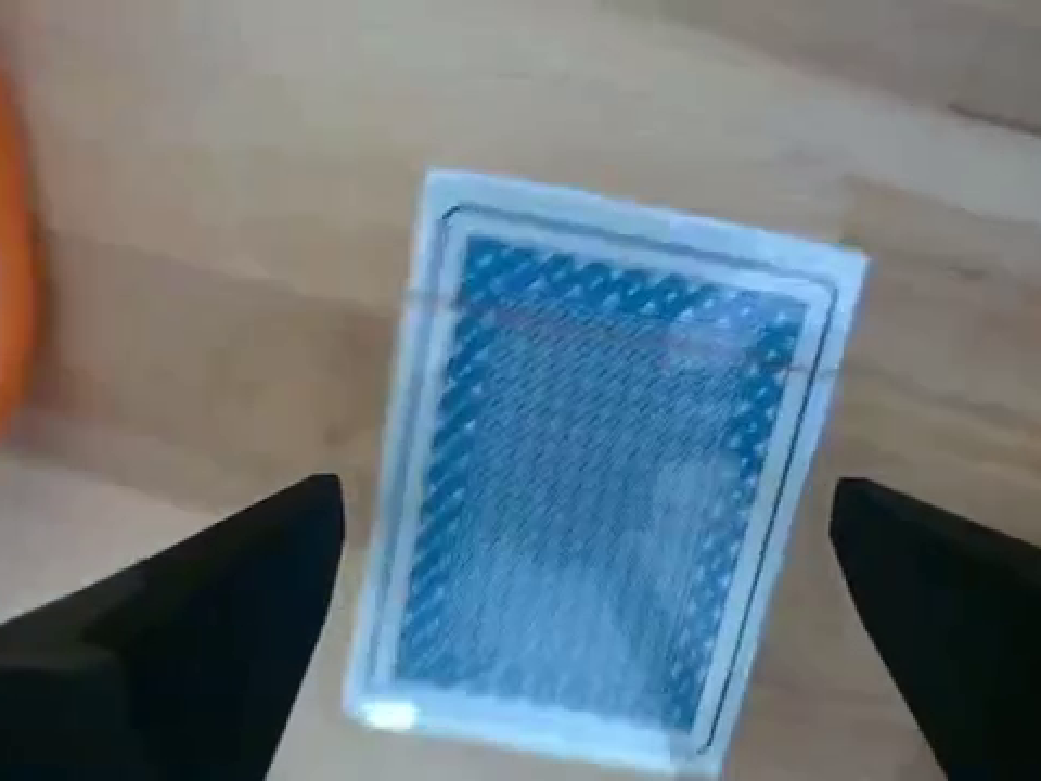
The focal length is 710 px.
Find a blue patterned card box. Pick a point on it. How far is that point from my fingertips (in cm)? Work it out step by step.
Where the fingertips would meet: at (598, 512), depth ≈ 10.9 cm
Blue patterned card box: at (608, 465), depth ≈ 12.6 cm
Ahead = object depth - fingertip depth = 12.6 - 10.9 = 1.7 cm
Right of the fingertips ≈ 0.3 cm
Down from the fingertips ≈ -0.5 cm
Distance = √(ahead² + right² + down²) = √(1.7² + 0.3² + (-0.5)²) = 1.8 cm
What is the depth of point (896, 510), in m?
0.092
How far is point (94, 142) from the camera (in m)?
0.119
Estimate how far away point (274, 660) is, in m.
0.082
